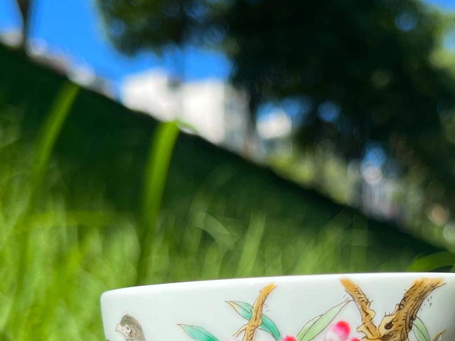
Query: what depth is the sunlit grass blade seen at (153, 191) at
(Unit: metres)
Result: approximately 0.482 m
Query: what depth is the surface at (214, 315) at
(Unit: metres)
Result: approximately 0.317 m
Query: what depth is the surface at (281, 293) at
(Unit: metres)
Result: approximately 0.311 m
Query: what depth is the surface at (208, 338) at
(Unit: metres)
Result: approximately 0.319 m
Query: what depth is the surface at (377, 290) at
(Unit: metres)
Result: approximately 0.312 m
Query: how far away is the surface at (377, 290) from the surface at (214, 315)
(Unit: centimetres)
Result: approximately 5.2 cm
